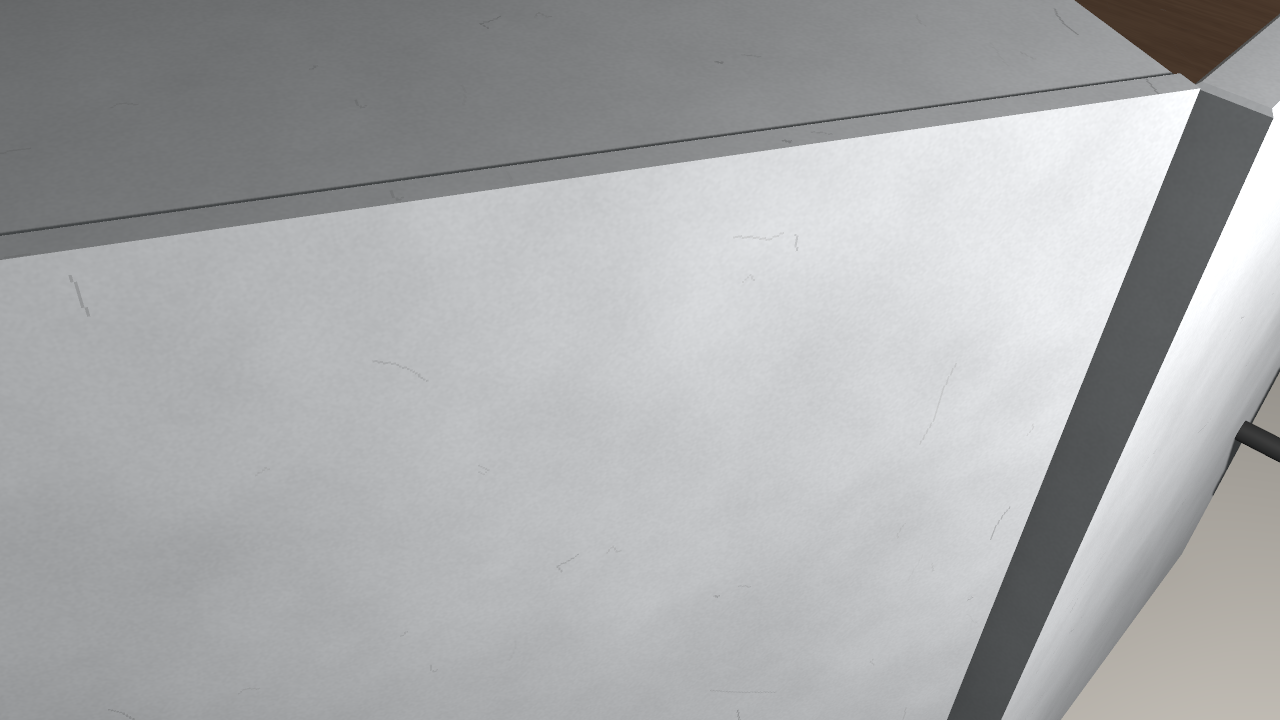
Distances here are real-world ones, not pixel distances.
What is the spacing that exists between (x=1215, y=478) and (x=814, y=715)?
0.813 feet

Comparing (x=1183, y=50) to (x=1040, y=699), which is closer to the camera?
(x=1040, y=699)

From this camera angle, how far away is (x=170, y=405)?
0.576ft

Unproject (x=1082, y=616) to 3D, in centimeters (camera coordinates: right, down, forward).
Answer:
(12.3, 7.2, 34.8)

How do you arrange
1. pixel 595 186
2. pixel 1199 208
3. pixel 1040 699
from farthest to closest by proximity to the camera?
pixel 1040 699 → pixel 1199 208 → pixel 595 186

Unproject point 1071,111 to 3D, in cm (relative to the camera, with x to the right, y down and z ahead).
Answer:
(6.9, -4.0, 20.0)

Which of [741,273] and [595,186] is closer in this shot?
[595,186]

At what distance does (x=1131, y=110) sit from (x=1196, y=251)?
35mm

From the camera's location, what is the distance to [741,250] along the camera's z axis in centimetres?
19.5

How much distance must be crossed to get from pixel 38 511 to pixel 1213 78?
7.83 inches

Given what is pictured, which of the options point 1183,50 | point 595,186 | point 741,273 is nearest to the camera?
point 595,186

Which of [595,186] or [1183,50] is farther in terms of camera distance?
[1183,50]

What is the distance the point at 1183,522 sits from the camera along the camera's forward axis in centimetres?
45.7

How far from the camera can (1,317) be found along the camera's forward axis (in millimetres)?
158

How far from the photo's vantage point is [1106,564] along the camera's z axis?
13.05 inches

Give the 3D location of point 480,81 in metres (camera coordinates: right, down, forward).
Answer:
(-0.025, -0.043, 0.194)

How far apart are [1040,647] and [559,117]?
0.644 ft

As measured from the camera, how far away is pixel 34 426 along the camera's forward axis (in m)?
0.17

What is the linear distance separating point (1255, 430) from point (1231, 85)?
0.900 ft

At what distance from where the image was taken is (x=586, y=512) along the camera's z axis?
0.730ft

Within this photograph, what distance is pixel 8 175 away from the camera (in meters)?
0.17

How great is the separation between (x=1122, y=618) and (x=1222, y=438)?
8.2 cm

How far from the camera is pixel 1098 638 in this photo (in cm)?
42.0
